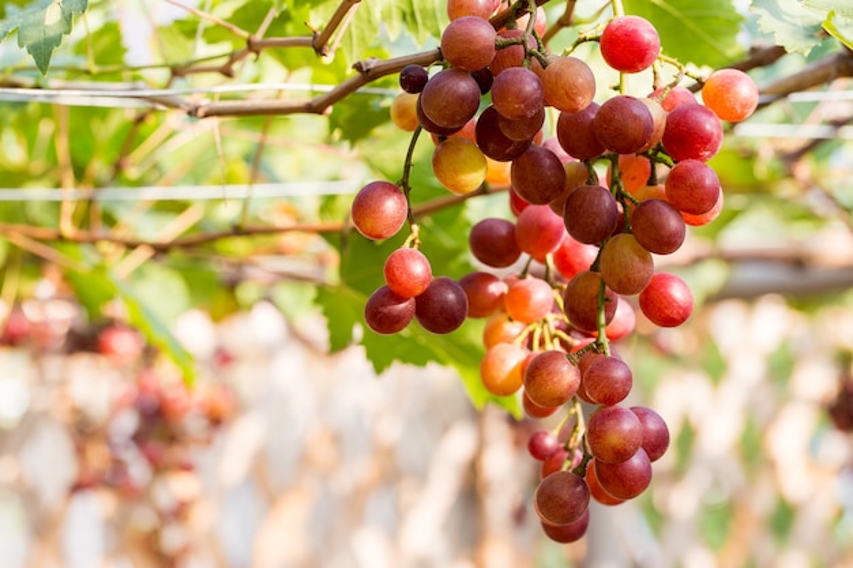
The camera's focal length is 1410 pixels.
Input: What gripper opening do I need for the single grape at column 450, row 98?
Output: About 19 mm, judging by the image.
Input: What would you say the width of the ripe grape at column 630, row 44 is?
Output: 19 mm, roughly.
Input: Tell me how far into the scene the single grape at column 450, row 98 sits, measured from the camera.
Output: That's 439 mm.
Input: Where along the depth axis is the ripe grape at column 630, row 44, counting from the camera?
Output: Roughly 457 mm from the viewpoint.
